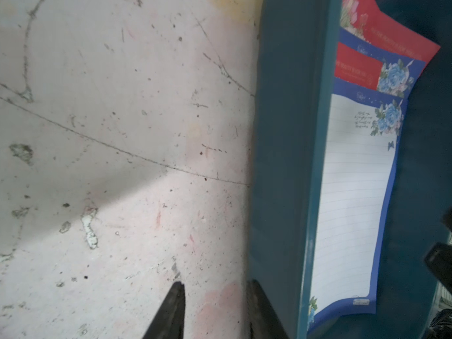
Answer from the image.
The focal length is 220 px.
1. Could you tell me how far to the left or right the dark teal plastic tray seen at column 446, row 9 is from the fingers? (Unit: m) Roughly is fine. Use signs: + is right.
0.22
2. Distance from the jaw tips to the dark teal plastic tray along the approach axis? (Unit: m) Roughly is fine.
0.19
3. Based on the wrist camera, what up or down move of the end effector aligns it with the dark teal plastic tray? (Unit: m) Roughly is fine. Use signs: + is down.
-0.12
